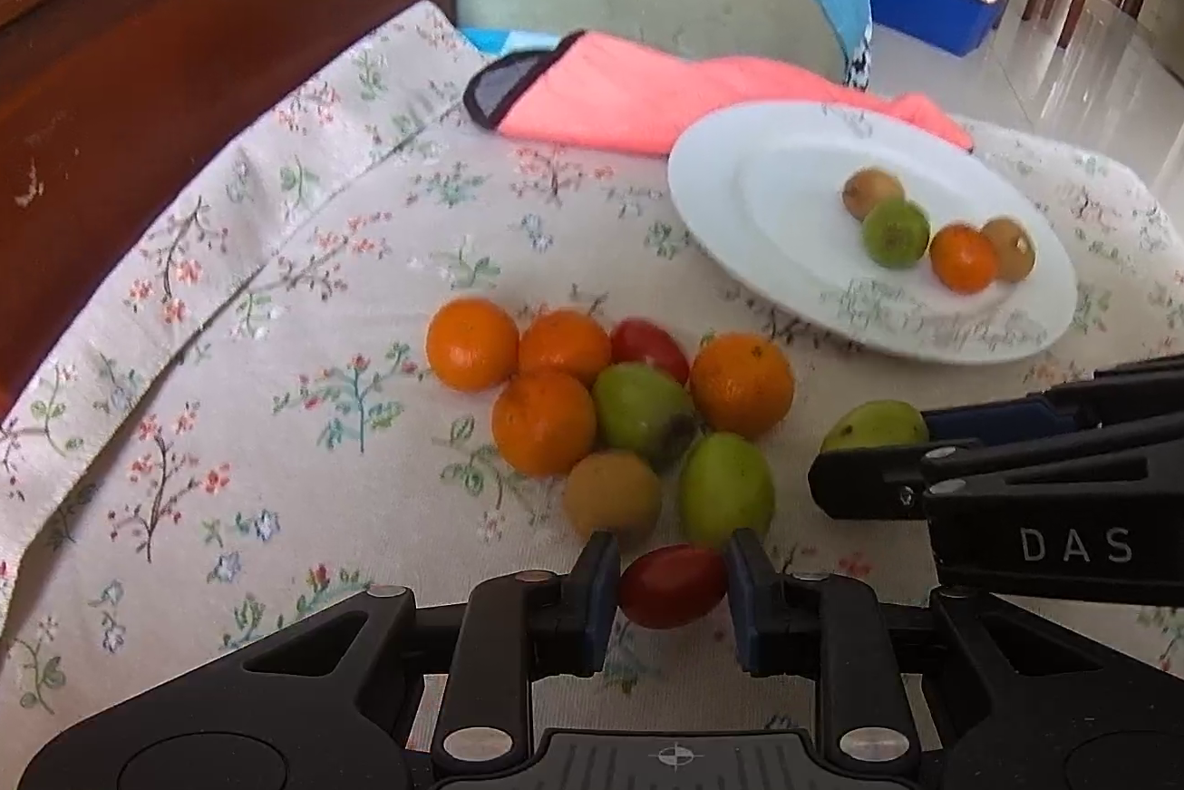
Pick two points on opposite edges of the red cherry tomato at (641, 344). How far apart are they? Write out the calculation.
Physical size ≈ 2.7 cm
Edge pixels: (611, 334), (687, 360)
Apparent size = sqrt((687 - 611)^2 + (360 - 334)^2) = 80 px
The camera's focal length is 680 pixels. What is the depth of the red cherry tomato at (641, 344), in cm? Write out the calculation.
Depth = focal length * physical size / apparent size = 680 * 2.7 / 80 = 23.0 cm
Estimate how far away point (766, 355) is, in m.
0.21
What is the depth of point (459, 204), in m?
0.29
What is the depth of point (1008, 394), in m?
0.25
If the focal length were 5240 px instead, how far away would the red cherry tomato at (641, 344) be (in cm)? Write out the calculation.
Depth = focal length * physical size / apparent size = 5240 * 2.7 / 80 = 176.9 cm
